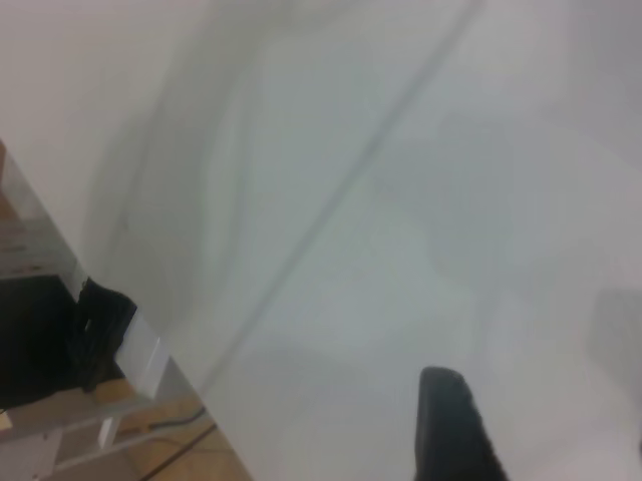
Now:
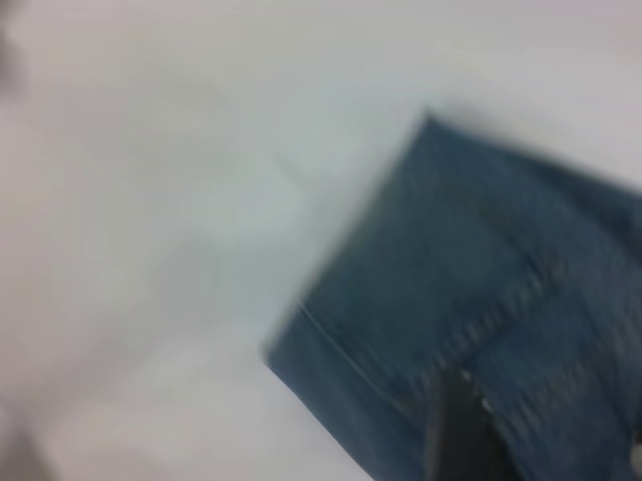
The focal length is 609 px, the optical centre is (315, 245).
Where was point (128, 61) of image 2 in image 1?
out of view
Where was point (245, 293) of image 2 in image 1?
[434, 28]
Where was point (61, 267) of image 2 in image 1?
[124, 72]
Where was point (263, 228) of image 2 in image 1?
out of view
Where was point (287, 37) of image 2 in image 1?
out of view
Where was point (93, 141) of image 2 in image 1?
out of view
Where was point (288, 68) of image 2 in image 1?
out of view
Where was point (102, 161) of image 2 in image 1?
out of view
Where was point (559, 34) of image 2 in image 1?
out of view
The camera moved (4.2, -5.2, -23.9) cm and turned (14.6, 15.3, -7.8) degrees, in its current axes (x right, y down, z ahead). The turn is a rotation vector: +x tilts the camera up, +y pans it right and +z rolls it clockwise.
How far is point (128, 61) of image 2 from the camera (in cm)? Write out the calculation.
Same point in image 1: out of view, so can't triangulate
Depth: about 59.5 cm
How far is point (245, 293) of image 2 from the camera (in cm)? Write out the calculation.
Same point in image 1: (434, 28)
Lens distortion: small
With the camera's turn undone = (434, 28) rotated by (-14.6, -15.3, 7.8) degrees = (284, 200)
Parallax in y = 200 - 293 = -93 px
Pixels from centre = 200 - 245 = -45 px
Depth = (focal length * move down - pixels from centre * move ahead) / parallax = (609 * (-5.2) - (-45) * (-23.9)) / (-93) = (-3166.8 - 1075.5) / (-93) = -4242.3 / (-93) = 45.6 cm
